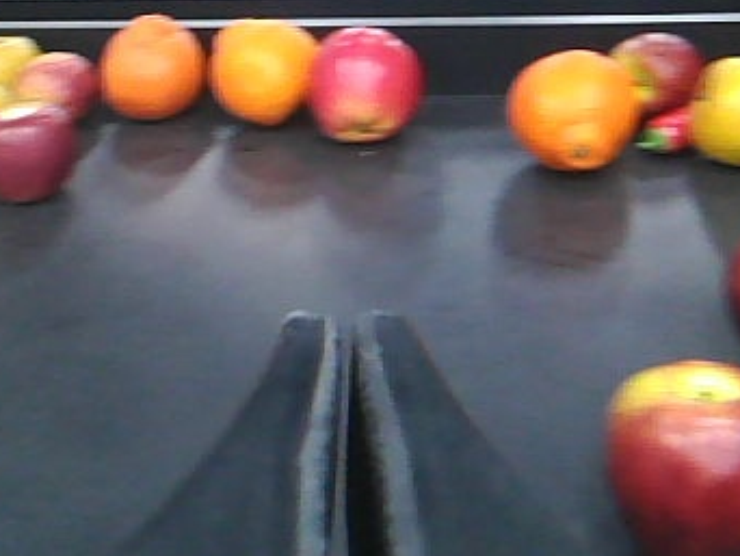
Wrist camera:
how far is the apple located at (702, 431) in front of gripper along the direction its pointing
~9.6 inches.
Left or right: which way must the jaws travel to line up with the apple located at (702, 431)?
Right.
